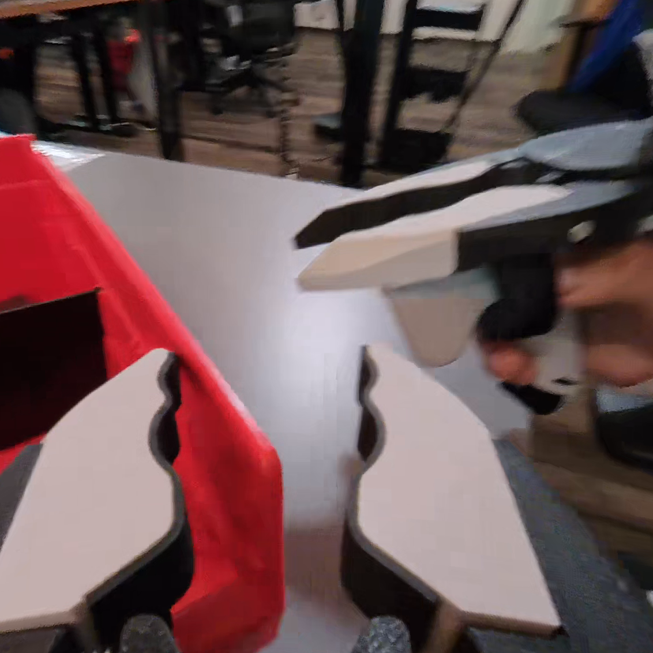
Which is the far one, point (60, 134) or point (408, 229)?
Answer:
Point (60, 134).
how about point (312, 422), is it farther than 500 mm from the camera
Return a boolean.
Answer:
False
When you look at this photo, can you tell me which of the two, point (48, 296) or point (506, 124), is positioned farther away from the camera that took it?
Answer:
Point (506, 124).
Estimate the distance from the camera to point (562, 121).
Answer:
1918 mm.
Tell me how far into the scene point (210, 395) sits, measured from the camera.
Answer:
124 mm.
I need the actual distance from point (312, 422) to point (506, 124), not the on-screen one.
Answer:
3851 mm.
